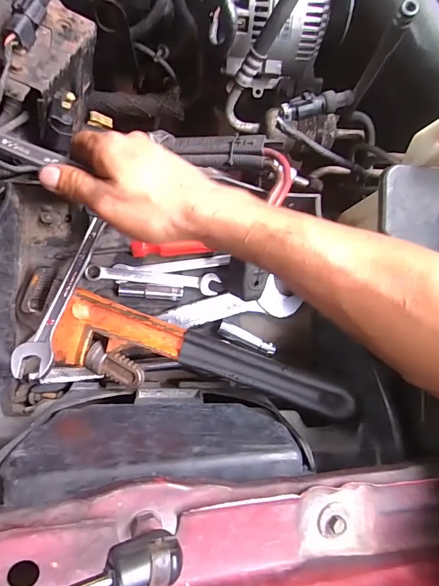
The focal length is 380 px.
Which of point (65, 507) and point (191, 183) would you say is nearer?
point (65, 507)

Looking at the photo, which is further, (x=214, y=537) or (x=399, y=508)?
(x=399, y=508)

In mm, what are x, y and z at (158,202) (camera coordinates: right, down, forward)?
(-40, -60, 249)

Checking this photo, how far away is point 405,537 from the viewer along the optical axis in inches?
8.27

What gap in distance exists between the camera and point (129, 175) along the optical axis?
0.818 feet

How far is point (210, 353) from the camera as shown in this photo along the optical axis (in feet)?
1.028

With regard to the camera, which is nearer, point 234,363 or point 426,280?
point 426,280

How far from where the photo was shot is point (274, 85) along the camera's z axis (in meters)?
0.511

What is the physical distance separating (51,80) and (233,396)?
321 mm

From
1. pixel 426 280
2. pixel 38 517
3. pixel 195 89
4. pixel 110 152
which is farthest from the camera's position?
pixel 195 89

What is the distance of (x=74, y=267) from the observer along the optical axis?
34.9cm

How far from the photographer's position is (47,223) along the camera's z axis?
40.0 centimetres

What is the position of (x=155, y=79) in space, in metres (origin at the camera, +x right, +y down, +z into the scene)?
(-0.103, -0.341, 0.601)

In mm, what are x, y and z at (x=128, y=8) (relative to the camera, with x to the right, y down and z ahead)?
(-115, -357, 472)

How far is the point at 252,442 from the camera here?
24.1cm

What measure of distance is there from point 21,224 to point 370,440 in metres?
0.377

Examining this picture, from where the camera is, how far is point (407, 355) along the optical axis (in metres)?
0.222

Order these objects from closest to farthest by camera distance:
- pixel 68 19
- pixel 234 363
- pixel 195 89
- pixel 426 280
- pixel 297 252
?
1. pixel 426 280
2. pixel 297 252
3. pixel 234 363
4. pixel 68 19
5. pixel 195 89

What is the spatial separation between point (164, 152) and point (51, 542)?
9.19 inches

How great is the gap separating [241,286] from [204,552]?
0.730ft

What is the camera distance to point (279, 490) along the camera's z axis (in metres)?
0.200

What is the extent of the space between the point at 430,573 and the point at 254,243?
0.199 m

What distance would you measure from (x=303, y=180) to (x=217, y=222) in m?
0.297
